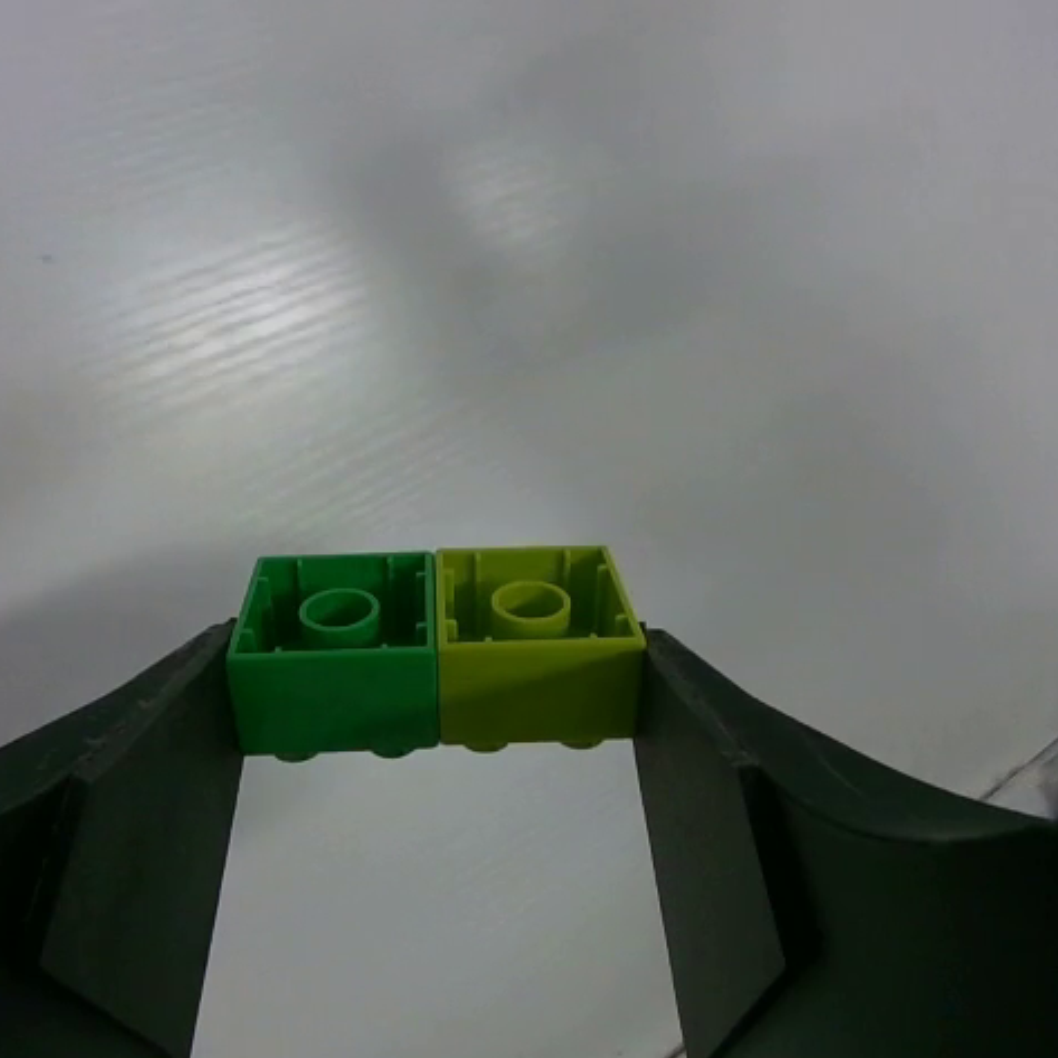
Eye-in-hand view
The gripper's maximum opening is 10 millimetres. Is the two-brick block @ 394,654 too wide to go between the fingers? Reply YES or NO.

YES.

Does the lego block @ 540,631 measure more than 54 millimetres in width? Reply YES or NO.

NO.

